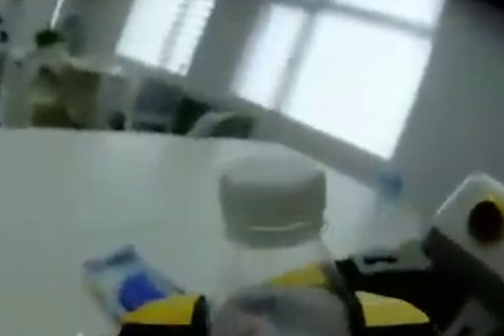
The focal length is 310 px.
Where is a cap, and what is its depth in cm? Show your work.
Location: (271, 197)
Opposite edges: (220, 202), (325, 202)
Span in pixels = 325 - 220 = 105 px
Physical span ≈ 2.9 cm
Distance from the camera = focal length × physical span / span in pixels = 310 × 2.9 / 105 = 8.6 cm
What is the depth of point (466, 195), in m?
0.156
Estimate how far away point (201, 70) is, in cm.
325.5
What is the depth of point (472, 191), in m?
0.153
